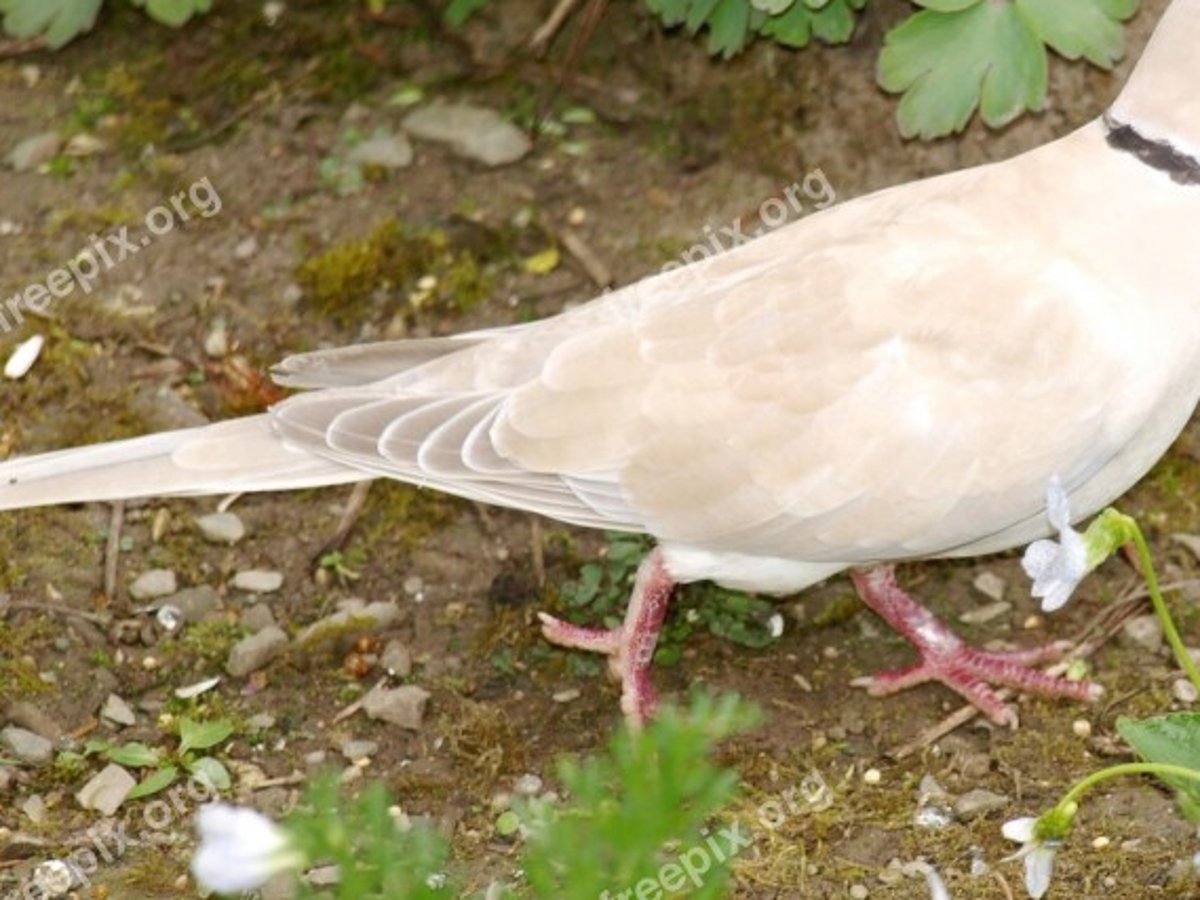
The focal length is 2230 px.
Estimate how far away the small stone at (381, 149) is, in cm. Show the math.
Opposite edges: (350, 150), (413, 155)
Real span ≈ 15.1 cm
Apparent span = √((413 − 350)² + (155 − 150)²) = 63 px
Distance from the camera = focal length × real span ÷ apparent span = 2230 × 15.1 ÷ 63 = 534.5 cm
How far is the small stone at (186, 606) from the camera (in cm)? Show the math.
Opposite edges: (159, 606), (219, 599)
Real span ≈ 11.6 cm
Apparent span = √((219 − 159)² + (606 − 599)²) = 60 px
Distance from the camera = focal length × real span ÷ apparent span = 2230 × 11.6 ÷ 60 = 431.1 cm
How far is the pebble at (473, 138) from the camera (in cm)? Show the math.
Opposite edges: (413, 110), (527, 153)
Real span ≈ 29.1 cm
Apparent span = √((527 − 413)² + (153 − 110)²) = 122 px
Distance from the camera = focal length × real span ÷ apparent span = 2230 × 29.1 ÷ 122 = 531.9 cm
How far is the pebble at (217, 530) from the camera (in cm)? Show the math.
Opposite edges: (197, 527), (245, 527)
Real span ≈ 9.5 cm
Apparent span = 245 − 197 = 48 px
Distance from the camera = focal length × real span ÷ apparent span = 2230 × 9.5 ÷ 48 = 441.4 cm
